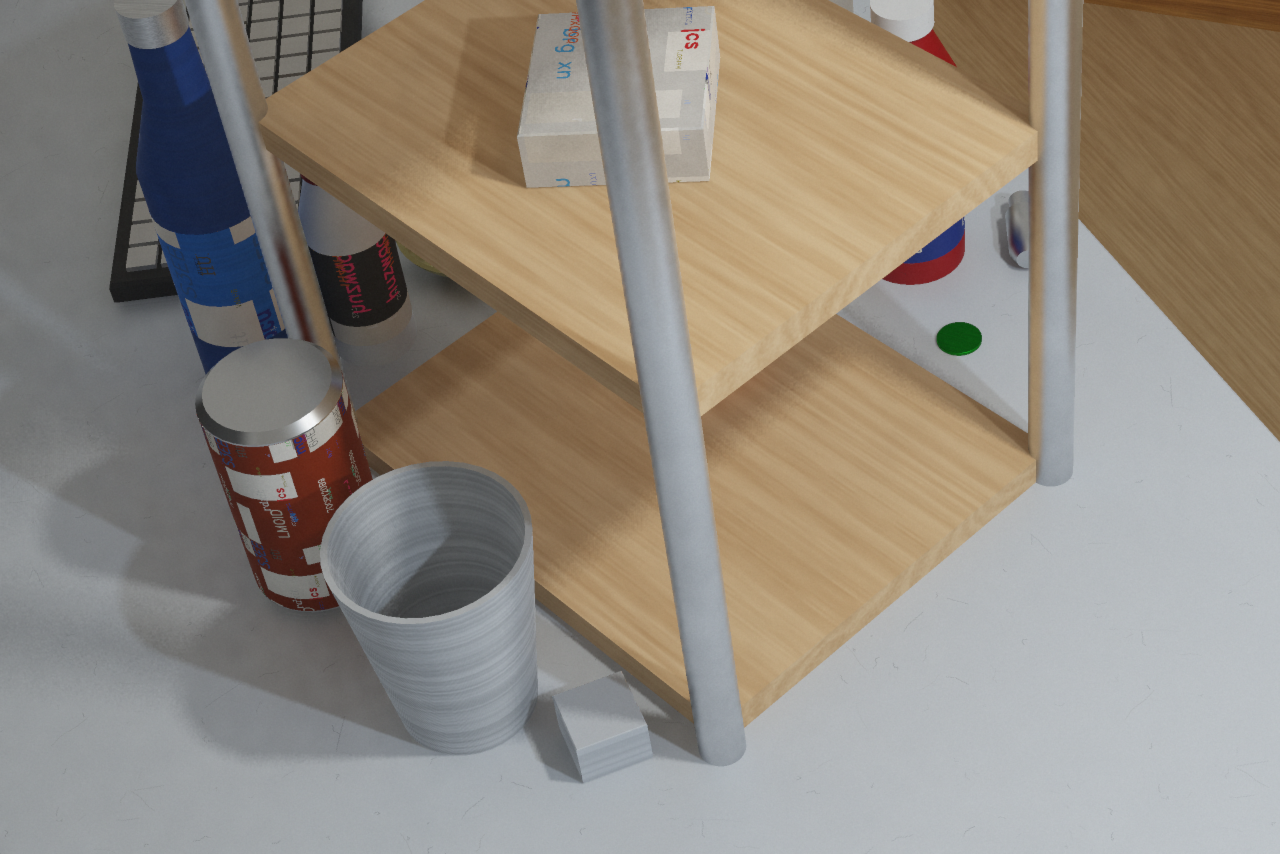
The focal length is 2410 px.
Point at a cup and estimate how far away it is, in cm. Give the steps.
Location: (435, 568)
Opposite edges: (388, 472), (524, 724)
Size in the image = √((524 - 388)² + (724 - 472)²) = 286 px
Actual size ≈ 12.8 cm
Distance = focal length × actual size / size in the image = 2410 × 12.8 / 286 = 107.9 cm
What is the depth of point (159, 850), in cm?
104.5
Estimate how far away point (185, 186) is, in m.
1.130
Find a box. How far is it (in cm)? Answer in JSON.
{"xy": [568, 109], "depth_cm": 98.0}
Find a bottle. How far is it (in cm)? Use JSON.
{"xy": [357, 280], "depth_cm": 119.7}
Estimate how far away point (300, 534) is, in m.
1.085
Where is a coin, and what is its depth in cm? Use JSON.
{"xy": [959, 338], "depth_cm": 120.2}
